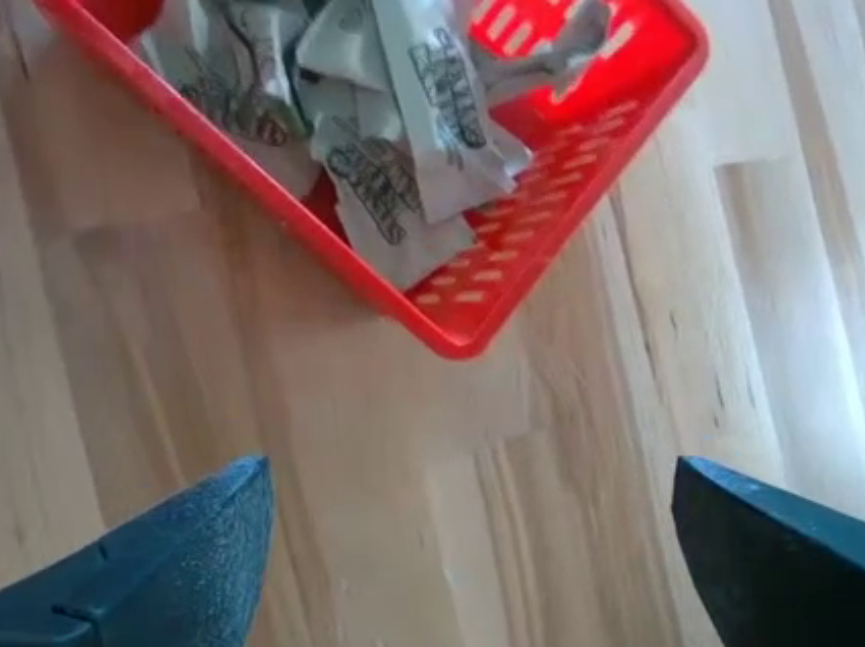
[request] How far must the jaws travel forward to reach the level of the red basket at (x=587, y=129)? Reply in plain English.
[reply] Close to 105 mm.
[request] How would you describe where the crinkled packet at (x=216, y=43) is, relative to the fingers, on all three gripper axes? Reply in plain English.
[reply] 64 mm left, 76 mm up and 97 mm forward to get there.
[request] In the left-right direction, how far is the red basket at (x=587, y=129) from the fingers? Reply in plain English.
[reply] Approximately 37 mm right.
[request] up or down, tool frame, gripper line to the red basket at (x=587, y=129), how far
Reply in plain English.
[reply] 54 mm up in the wrist view.
